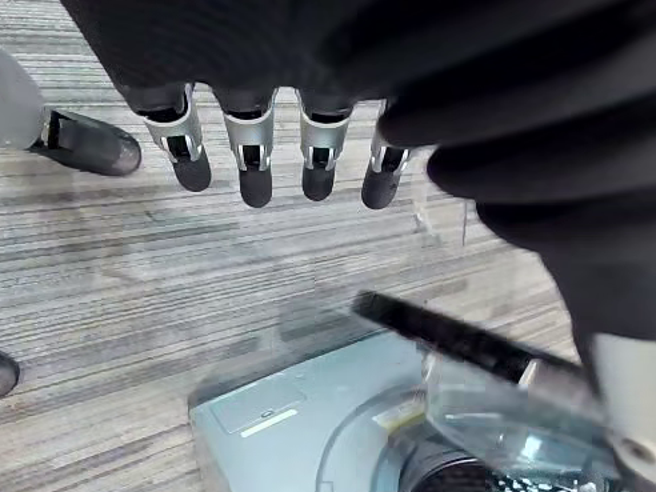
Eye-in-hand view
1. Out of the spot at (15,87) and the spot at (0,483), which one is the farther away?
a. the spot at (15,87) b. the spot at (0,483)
b
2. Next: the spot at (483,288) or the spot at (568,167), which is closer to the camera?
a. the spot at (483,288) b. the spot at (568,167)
b
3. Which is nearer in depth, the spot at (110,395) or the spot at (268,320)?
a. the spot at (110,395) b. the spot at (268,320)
a
